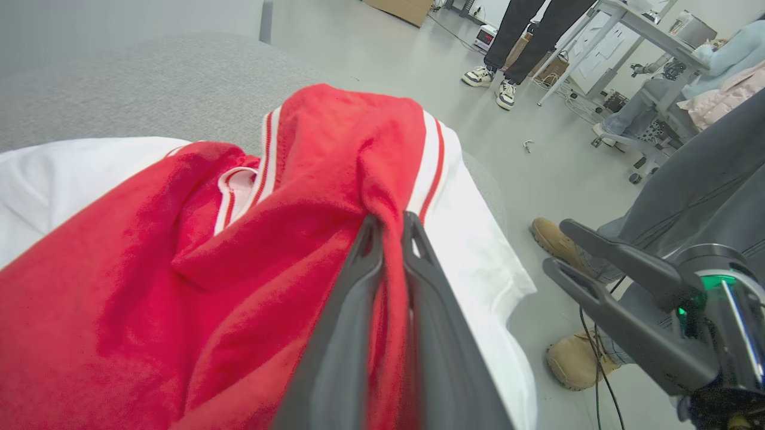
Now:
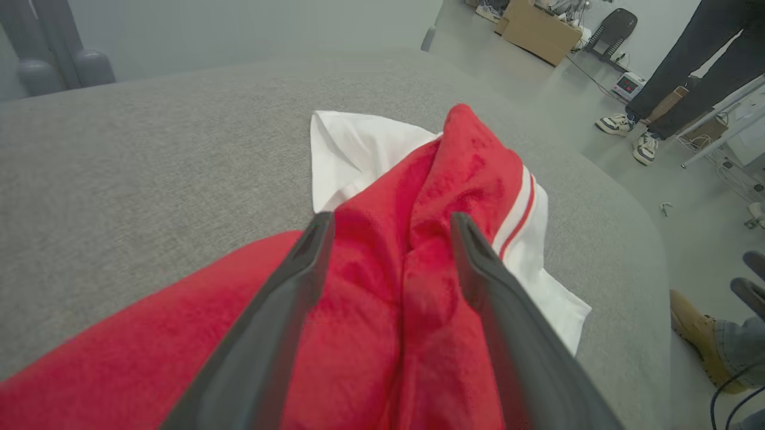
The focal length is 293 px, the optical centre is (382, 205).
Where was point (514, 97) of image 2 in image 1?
[384, 64]
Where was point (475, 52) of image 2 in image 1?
[338, 22]
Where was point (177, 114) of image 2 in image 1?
out of view
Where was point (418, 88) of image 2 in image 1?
[198, 89]
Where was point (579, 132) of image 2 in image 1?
[448, 89]
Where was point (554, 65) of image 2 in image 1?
[418, 26]
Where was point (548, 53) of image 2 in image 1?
[411, 14]
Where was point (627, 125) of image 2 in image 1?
[488, 76]
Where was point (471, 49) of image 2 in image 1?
[334, 18]
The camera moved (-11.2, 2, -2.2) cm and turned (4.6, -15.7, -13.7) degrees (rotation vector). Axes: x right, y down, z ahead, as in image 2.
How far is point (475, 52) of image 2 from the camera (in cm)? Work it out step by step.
Match in image 1: (338, 22)
Lens distortion: small
Without the rotation = (338, 22) rotated by (-4.6, 15.7, 13.7) degrees = (459, 55)
Disparity in x = 459 − 475 = -16 px
Pixels from centre = 459 − 382 = 77 px
Depth = (focal length × move right − pixels from centre × move ahead) / disparity = (293 × (-11.2) − 77 × (-2.2)) / (-16) = (-3281.6 − (-169.4)) / (-16) = -3112.2 / (-16) = 194.5 cm
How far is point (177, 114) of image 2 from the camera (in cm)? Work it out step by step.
Match in image 1: out of view, so can't triangulate
Estimated depth ≈ 20.1 cm
